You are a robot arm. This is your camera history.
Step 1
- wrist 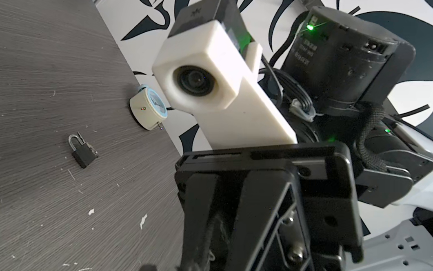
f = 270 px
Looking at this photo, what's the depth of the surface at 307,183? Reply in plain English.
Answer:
Its depth is about 15.7 cm.
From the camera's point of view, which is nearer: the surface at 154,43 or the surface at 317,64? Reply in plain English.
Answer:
That's the surface at 317,64.
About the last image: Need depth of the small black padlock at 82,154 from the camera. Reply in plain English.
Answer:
I'd estimate 38.5 cm.
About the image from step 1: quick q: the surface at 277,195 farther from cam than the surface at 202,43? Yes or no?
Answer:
Yes.
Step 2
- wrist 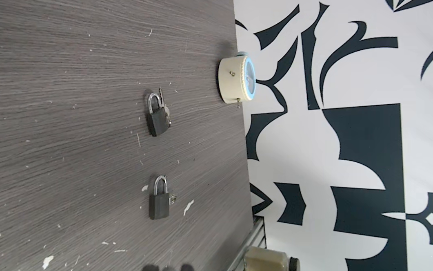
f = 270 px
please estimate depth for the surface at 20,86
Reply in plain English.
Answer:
The surface at 20,86 sits about 19.5 cm away.
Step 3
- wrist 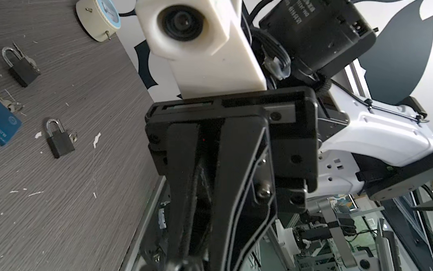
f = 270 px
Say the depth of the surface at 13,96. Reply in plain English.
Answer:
The depth is 29.9 cm.
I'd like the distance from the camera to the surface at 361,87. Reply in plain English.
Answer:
Close to 69.8 cm.
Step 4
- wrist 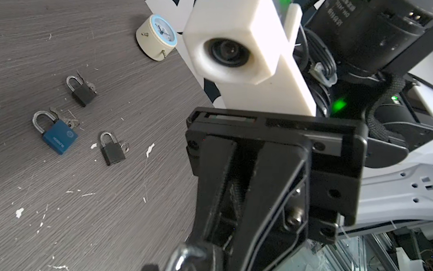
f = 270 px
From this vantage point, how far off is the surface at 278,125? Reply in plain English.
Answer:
It's about 16.6 cm away.
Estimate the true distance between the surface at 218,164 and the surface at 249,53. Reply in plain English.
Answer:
Just about 6.2 cm.
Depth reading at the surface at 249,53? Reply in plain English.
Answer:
Maybe 11.1 cm.
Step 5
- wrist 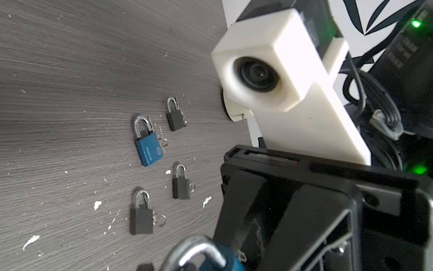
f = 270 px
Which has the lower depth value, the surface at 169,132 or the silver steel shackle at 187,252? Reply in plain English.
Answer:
The nearer one is the silver steel shackle at 187,252.
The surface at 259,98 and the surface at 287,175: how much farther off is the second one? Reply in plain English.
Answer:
It's 2.3 cm deeper.
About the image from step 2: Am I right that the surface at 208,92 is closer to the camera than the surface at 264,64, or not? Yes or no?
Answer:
Yes.
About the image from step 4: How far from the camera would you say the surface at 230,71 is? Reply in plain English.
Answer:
I'd say 12.1 cm.
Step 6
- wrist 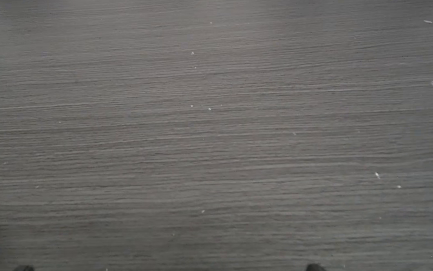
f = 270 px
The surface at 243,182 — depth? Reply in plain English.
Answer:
The camera is 19.3 cm from the surface at 243,182.
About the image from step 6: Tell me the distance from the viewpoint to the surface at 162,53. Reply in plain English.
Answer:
It's 27.5 cm away.
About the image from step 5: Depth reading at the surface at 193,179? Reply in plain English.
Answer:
I'd estimate 46.3 cm.
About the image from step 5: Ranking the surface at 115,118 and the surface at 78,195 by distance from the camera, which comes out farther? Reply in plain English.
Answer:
That's the surface at 115,118.
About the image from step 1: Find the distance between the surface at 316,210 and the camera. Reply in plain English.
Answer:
Depth: 15.3 cm.
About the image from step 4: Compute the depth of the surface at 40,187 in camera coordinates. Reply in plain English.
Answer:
Somewhere near 31.3 cm.
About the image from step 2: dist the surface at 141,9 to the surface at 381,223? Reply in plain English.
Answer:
About 63.1 cm.
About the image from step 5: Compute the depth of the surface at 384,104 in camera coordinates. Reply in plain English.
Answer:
Maybe 18.3 cm.
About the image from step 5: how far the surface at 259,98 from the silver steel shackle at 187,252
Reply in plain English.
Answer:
The distance is about 6.6 cm.
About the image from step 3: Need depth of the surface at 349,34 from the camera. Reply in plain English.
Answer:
I'd estimate 19.4 cm.
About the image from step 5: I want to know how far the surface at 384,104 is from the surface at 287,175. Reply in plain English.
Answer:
I'd say 8.1 cm.
